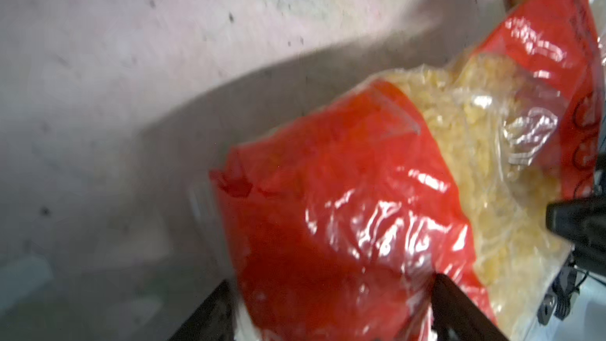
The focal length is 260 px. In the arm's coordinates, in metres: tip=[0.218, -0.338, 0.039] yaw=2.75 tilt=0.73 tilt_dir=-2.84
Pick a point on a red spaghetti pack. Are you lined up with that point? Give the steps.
Red spaghetti pack: at (406, 185)
Going straight down, the gripper lands at: (331, 286)
Gap right in the picture ~ 0.012 m
Gap up in the picture ~ 0.036 m
Picture right, in the arm's axes = (cos(yaw), sin(yaw)) = (cos(2.75), sin(2.75)) = (-0.924, 0.382)
Picture up, in the arm's axes = (-sin(yaw), cos(yaw)) = (-0.382, -0.924)
Move = gap right * picture right + gap up * picture up = 0.012 * (-0.924, 0.382) + 0.036 * (-0.382, -0.924) = (-0.025, -0.029) m
New position = tip + move = (0.218, -0.338) + (-0.025, -0.029) = (0.193, -0.367) m
Distance to move = sqrt((-0.025)**2 + (-0.029)**2) = 0.038 m
Lined up (within 0.02 m)? 0.038 >= 0.02, so no
